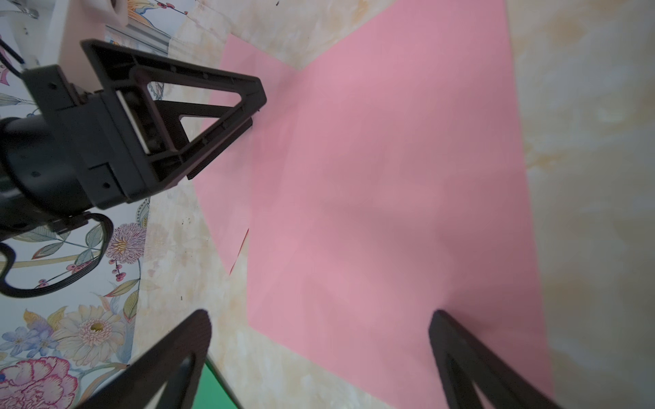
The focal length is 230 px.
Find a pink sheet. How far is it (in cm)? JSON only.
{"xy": [392, 223], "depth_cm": 11.2}
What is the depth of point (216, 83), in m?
0.127
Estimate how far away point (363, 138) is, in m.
0.128
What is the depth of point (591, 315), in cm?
6.7
